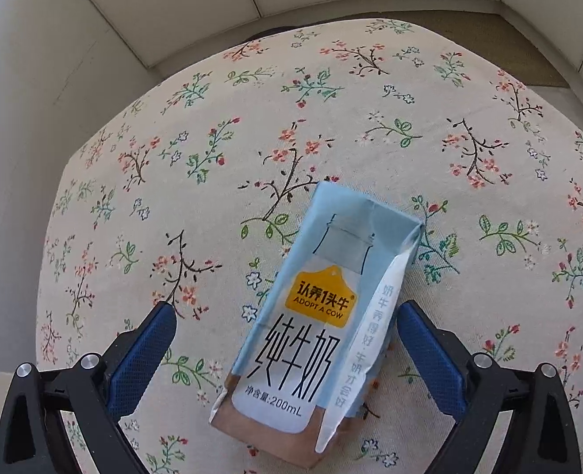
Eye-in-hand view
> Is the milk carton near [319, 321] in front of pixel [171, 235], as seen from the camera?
yes
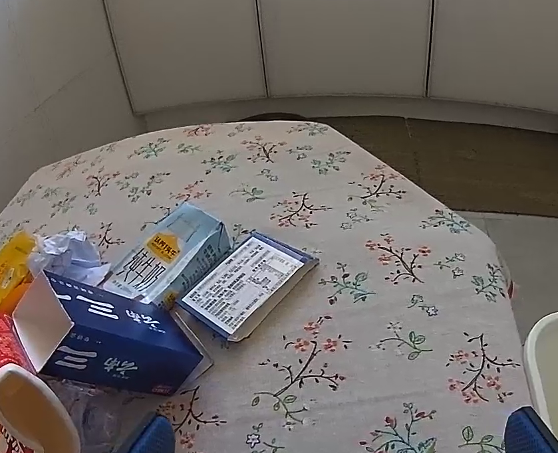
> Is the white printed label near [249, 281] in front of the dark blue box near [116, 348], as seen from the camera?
no
